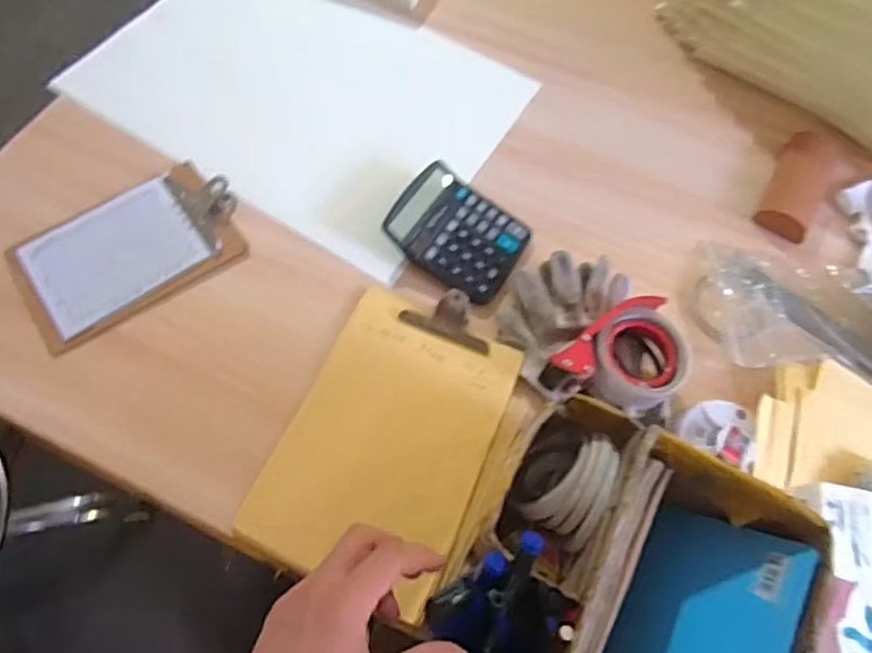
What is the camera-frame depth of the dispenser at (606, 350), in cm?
61.6
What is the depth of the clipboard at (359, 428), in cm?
60.0
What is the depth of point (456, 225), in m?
0.681
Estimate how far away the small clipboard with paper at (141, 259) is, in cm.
68.3
